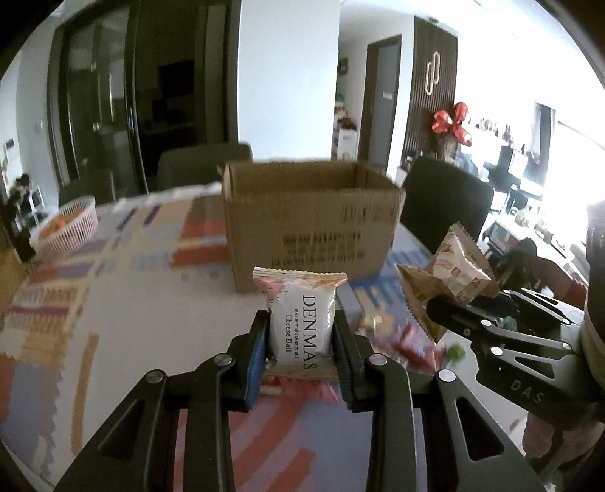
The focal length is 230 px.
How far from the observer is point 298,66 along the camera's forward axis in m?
1.043

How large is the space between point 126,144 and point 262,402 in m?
1.786

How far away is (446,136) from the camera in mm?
2015

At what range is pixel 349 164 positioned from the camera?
384 millimetres

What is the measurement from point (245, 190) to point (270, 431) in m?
0.347

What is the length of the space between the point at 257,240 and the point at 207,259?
0.541 ft

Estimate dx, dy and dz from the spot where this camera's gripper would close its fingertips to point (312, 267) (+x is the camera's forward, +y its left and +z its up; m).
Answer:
(0.190, -0.018, 0.021)

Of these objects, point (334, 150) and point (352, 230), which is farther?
point (334, 150)

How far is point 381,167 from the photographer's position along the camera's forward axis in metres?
3.103

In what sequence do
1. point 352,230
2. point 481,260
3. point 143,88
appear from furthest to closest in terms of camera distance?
point 143,88, point 352,230, point 481,260

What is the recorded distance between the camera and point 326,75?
1.102m

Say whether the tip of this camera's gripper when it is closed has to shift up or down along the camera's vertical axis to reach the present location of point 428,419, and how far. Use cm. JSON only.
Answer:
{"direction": "down", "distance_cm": 2.1}

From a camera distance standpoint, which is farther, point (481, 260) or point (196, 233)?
point (196, 233)

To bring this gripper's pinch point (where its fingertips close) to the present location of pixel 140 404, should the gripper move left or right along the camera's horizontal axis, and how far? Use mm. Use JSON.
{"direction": "left", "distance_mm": 50}

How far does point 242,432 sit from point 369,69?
3938mm

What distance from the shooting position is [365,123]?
10.085 ft

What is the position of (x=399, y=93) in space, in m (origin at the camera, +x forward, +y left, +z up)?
(2.002, -1.147, 1.888)

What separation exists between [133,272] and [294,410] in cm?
36.0

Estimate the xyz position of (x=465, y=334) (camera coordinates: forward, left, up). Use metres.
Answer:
(0.106, -0.098, -0.046)

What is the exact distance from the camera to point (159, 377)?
0.062 meters

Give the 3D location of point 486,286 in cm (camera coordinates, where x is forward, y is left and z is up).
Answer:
(12.8, -13.6, -2.1)

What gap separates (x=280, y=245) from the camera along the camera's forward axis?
0.285 meters

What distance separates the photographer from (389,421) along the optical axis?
48mm

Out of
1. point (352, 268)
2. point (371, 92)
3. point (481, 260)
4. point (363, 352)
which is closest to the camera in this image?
point (363, 352)

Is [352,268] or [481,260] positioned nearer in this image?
[481,260]

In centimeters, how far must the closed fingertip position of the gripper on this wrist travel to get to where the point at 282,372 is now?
3.6

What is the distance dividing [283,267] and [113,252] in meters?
0.400
